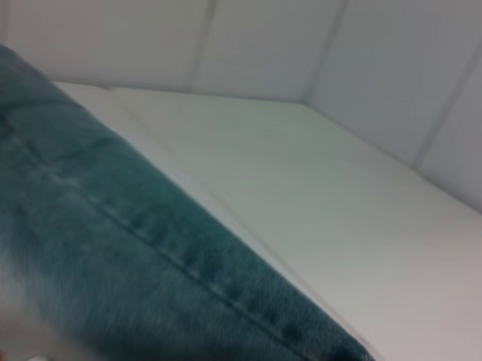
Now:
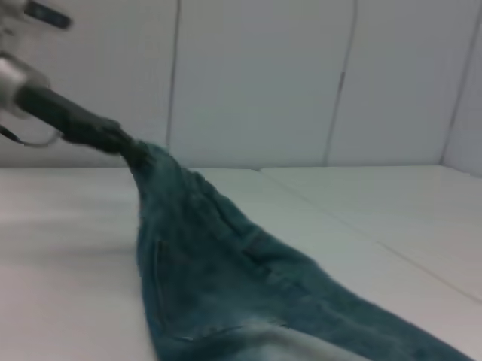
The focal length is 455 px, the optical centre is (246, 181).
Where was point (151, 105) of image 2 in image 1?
out of view
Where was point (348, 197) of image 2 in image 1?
[201, 134]
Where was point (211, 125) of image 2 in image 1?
[57, 34]
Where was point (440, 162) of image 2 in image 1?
[305, 103]
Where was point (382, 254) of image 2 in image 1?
[210, 203]
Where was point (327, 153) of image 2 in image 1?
[192, 81]
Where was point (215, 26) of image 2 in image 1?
out of view
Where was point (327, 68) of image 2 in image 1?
out of view
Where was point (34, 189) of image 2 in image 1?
out of view
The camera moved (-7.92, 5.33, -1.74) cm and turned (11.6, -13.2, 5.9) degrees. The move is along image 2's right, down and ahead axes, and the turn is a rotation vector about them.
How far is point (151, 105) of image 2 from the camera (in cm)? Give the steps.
Same point in image 1: out of view, so can't triangulate
Estimated depth ≈ 84.3 cm
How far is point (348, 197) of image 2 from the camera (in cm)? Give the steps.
Same point in image 1: (201, 134)
Lens distortion: small
With the camera's turn undone = (201, 134) rotated by (-11.6, 13.2, -5.9) degrees = (307, 226)
Shift in x = 307 - 348 = -41 px
Pixels from centre = 307 - 246 = 61 px
Depth = (focal length × move right - pixels from centre × move ahead) / shift = (455 × (-7.92) - 61 × (-1.74)) / (-41) = (-3603.6 - (-106.14)) / (-41) = -3497.46 / (-41) = 85.3 cm
